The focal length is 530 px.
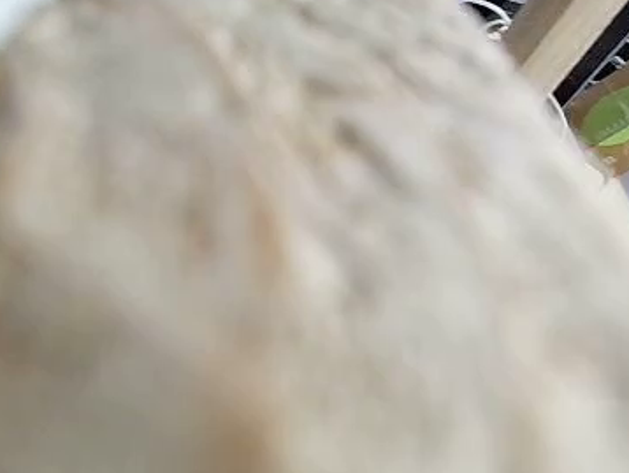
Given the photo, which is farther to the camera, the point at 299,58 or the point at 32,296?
the point at 299,58

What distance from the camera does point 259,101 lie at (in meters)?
0.070

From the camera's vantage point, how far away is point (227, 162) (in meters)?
0.060

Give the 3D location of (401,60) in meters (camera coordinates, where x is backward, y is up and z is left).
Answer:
(-0.091, 0.031, -0.015)

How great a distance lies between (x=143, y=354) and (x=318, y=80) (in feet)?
0.164

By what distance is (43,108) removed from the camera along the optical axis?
6.6 centimetres

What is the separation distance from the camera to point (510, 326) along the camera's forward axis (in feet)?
0.171

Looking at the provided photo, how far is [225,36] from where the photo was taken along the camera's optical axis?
81mm

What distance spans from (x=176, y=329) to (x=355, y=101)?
0.148 feet

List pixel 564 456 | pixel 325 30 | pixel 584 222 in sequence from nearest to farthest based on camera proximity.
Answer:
pixel 564 456, pixel 584 222, pixel 325 30

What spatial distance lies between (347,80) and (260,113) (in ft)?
0.062

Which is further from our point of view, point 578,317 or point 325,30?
point 325,30

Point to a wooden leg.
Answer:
[573, 7]

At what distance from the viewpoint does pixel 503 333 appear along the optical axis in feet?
0.168

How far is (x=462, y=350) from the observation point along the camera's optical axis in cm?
4.9

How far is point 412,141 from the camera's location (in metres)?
0.071

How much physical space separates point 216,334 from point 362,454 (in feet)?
0.049

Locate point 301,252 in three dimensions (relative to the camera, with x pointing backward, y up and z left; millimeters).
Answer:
(-52, -1, 1)
